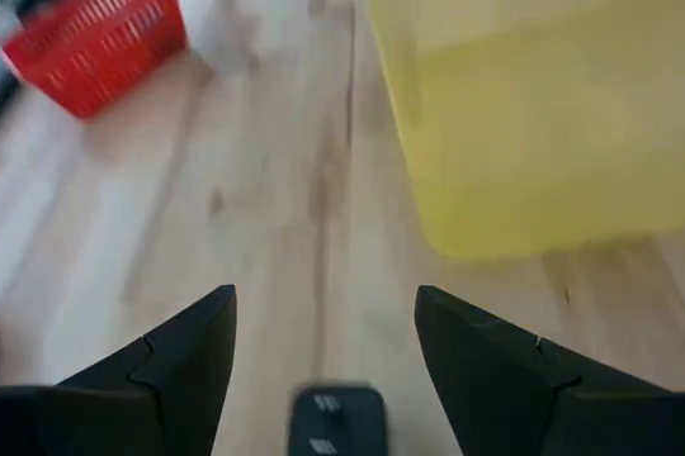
Operator: Distance and direction, both horizontal and vertical, from the gripper's aim to the small black block seen at 339,418?
Robot: Right: 0.5 cm, down: 4.4 cm.
Operator: Looking at the gripper, is the red basket seen at 98,51 off to its left or its right?
Robot: Left.
Operator: Can you tell how far the red basket seen at 98,51 is from the camera?
Robot: Approx. 33.4 cm.
